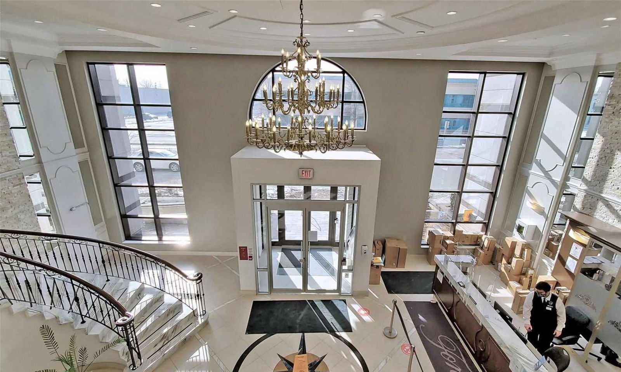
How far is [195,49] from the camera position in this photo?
16.3ft

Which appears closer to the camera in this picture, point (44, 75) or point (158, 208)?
point (44, 75)

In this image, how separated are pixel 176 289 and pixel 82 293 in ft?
4.81

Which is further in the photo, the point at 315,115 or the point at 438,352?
the point at 315,115

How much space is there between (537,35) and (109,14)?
18.4ft

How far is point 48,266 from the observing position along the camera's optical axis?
3.30 metres

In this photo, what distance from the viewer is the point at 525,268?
18.7 feet

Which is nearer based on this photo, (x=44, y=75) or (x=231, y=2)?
(x=231, y=2)

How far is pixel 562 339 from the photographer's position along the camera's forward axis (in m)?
4.07

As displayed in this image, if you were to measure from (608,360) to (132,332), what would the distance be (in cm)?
686

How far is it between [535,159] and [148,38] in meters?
7.84

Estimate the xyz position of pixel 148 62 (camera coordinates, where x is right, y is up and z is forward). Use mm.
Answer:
(-3383, 2585, 5477)

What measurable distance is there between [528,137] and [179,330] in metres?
8.09

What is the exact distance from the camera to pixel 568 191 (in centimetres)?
518

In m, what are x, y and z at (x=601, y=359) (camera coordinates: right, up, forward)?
(4.33, -2.57, 3.90)

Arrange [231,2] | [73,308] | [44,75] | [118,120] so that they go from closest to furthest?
[231,2], [73,308], [44,75], [118,120]

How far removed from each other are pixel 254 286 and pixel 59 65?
19.7 feet

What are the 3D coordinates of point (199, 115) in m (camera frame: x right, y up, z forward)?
(-2.46, 1.56, 5.80)

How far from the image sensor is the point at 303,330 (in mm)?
4578

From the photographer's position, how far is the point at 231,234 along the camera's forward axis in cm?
662

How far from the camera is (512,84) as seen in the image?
19.1 ft

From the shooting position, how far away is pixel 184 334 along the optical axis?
4.33 meters

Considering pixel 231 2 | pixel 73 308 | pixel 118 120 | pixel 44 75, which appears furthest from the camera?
pixel 118 120
